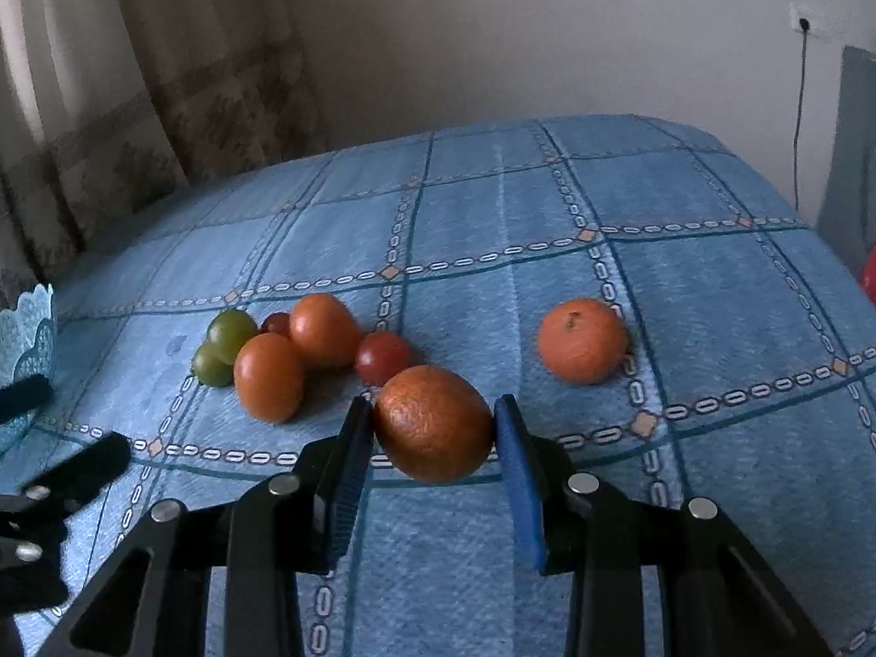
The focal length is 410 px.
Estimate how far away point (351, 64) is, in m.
0.973
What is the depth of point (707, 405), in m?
0.141
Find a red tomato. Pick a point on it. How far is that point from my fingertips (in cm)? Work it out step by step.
Where the fingertips would meet: at (437, 416), depth: about 12.9 cm
Red tomato: at (384, 355), depth: about 18.7 cm
Ahead = object depth - fingertip depth = 18.7 - 12.9 = 5.8 cm
Right of the fingertips: about -2.4 cm
Down from the fingertips: about -1.3 cm
Straight-line distance = sqrt(ahead^2 + right^2 + down^2) = sqrt(5.8^2 + (-2.4)^2 + (-1.3)^2) = 6.4 cm
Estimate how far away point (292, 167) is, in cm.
47.8
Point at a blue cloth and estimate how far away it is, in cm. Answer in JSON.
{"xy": [765, 393], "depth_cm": 13.4}
